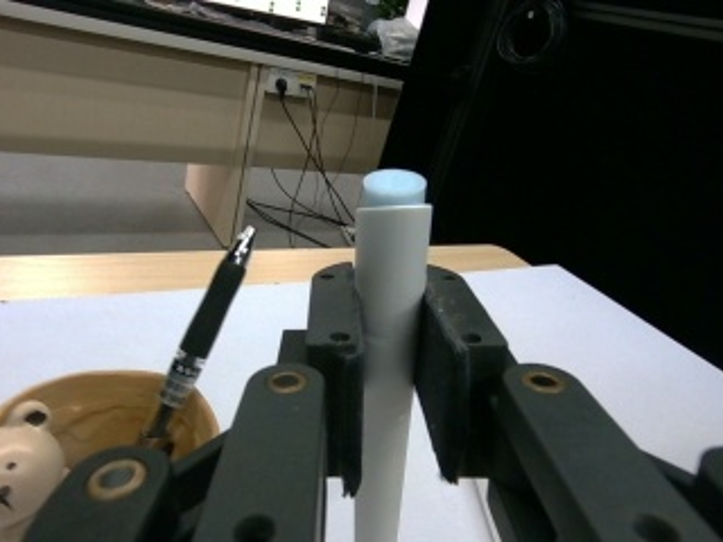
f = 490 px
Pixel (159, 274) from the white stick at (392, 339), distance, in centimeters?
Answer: roughly 38.7 cm
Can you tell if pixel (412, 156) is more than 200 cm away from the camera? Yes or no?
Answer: no
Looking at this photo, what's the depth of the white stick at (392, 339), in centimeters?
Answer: roughly 9.7 cm
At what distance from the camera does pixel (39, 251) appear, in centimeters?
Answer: roughly 153.7 cm
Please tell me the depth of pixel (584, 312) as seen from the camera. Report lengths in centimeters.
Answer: roughly 55.0 cm
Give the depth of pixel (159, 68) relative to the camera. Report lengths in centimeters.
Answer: roughly 143.1 cm
